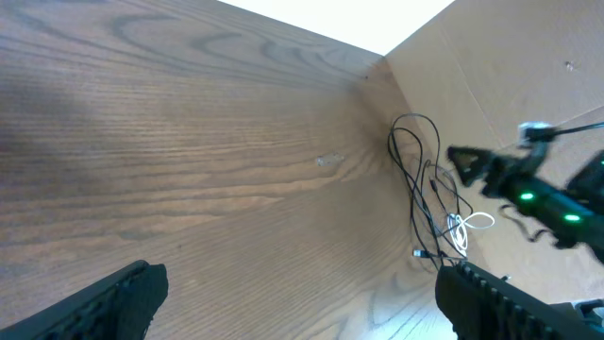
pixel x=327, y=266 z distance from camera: 17 inches
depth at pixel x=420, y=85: 36 inches
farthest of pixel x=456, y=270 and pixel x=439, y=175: pixel x=439, y=175
